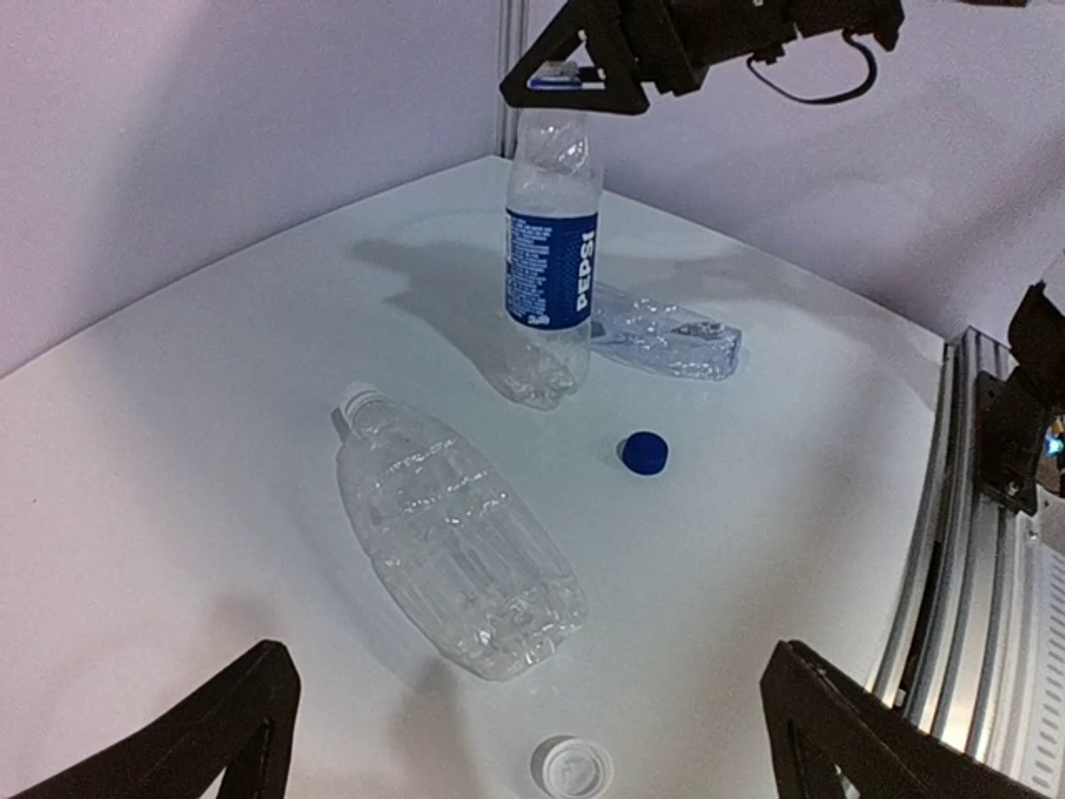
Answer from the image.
A grasp on the blue cap at (644, 453) requires a jaw opening of about 3.1 centimeters.
The white cap at (571, 766) has a depth from the camera of 22.5 centimeters.
